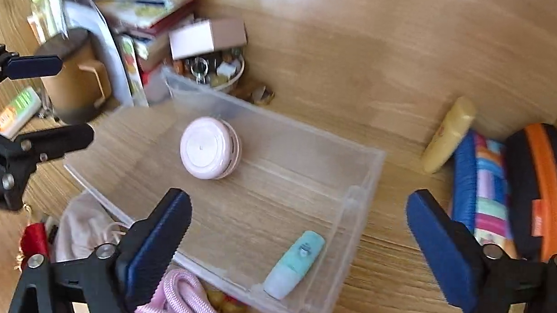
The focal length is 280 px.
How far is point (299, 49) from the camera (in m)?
0.34
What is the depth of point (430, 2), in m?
0.25
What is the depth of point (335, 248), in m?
0.25
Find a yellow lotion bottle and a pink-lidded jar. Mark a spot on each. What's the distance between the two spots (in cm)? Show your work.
Yellow lotion bottle: at (456, 121), depth ~ 26.7 cm
Pink-lidded jar: at (209, 142), depth ~ 26.0 cm
Gap in the image plane ~ 25.5 cm
Depth gap = 26.7 - 26.0 = 0.7 cm
Distance = sqrt(gap in the image plane**2 + depth gap**2) = sqrt(25.5**2 + 0.7**2) = 25.5 cm
